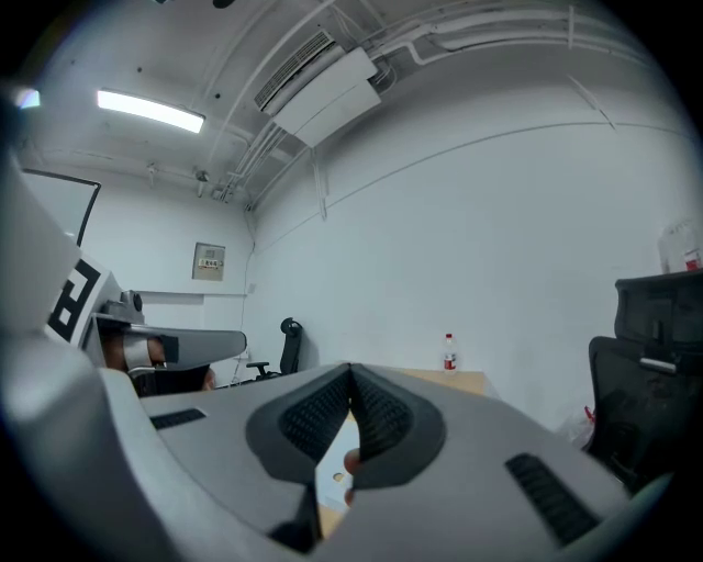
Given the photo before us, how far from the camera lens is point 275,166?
1.940 metres

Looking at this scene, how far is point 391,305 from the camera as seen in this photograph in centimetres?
104.9

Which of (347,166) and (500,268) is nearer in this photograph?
(500,268)

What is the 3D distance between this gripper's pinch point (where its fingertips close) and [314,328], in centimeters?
145.0

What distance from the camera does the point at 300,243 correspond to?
1689 millimetres

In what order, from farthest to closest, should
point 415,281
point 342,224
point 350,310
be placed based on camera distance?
point 342,224
point 350,310
point 415,281

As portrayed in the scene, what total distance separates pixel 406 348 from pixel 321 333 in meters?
0.764

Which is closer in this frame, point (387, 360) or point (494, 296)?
point (494, 296)

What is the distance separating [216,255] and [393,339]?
2669 mm

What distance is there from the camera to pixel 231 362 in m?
1.926

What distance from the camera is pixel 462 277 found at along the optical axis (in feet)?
2.660

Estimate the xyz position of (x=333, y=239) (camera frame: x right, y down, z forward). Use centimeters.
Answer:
(-17.9, -35.5, 139.9)

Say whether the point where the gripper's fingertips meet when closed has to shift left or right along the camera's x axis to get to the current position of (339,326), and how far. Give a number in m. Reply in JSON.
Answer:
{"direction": "left", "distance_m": 0.105}

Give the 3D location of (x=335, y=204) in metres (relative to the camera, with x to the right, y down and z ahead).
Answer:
(-0.168, -0.696, 1.424)

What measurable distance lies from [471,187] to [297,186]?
1897 mm

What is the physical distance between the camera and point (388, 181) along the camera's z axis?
1123 millimetres

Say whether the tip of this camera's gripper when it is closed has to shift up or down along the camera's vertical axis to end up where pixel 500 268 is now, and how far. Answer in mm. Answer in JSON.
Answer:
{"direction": "up", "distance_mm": 118}

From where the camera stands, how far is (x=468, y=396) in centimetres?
6.8

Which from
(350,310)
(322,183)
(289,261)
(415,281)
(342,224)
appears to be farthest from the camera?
(289,261)

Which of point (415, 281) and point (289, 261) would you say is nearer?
point (415, 281)

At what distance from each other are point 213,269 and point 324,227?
190.4 cm

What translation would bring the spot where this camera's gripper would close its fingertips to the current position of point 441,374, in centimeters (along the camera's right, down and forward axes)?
(49.0, 47.0, 67.8)

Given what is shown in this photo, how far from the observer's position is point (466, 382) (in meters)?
0.642

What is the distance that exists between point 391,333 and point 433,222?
747 mm

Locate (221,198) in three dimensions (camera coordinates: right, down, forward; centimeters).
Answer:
(-213.0, -133.0, 206.9)

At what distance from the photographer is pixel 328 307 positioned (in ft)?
4.505

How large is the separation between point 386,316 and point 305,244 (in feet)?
3.563
